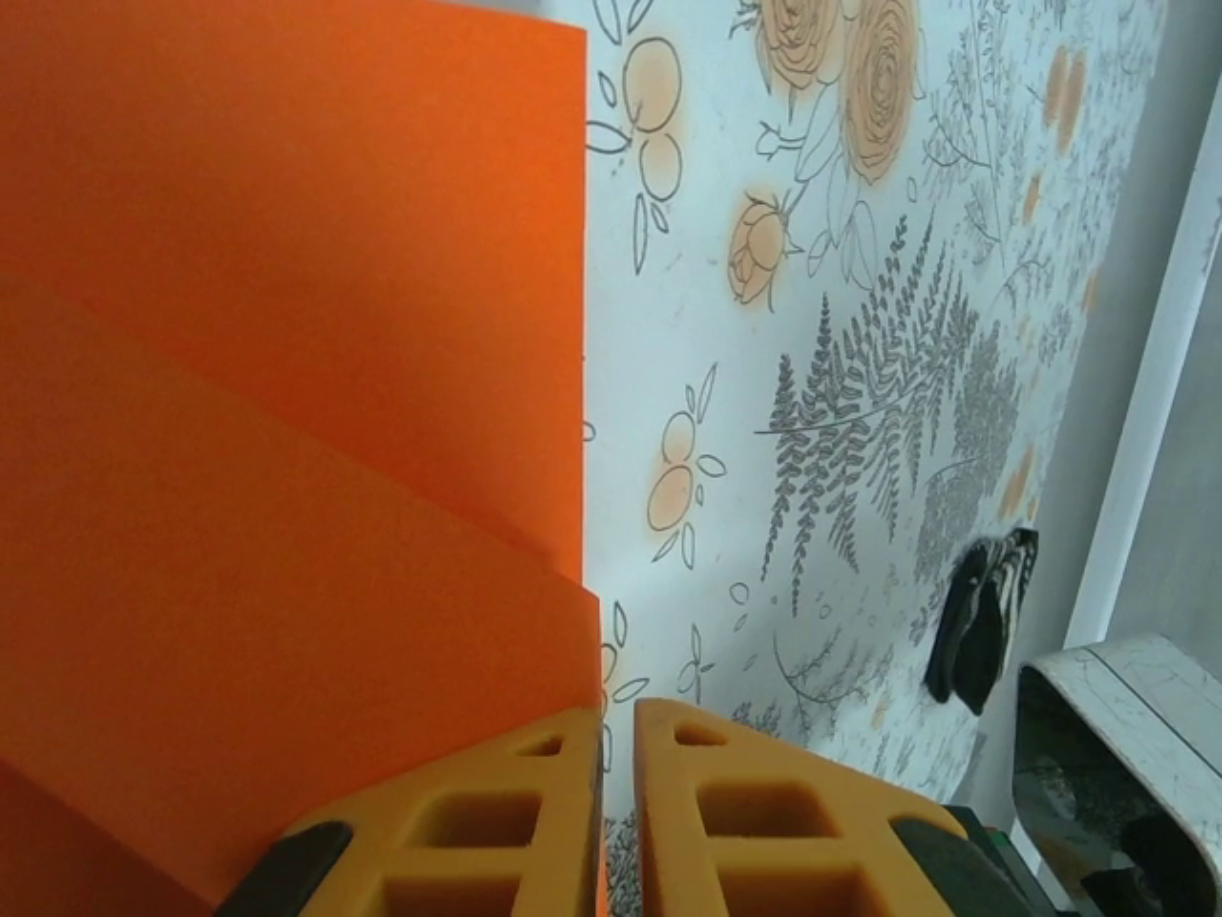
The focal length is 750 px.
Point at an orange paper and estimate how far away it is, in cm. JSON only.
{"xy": [249, 629], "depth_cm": 6.1}
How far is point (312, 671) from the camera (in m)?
0.064
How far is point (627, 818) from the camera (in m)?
0.090
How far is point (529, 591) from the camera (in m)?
0.081
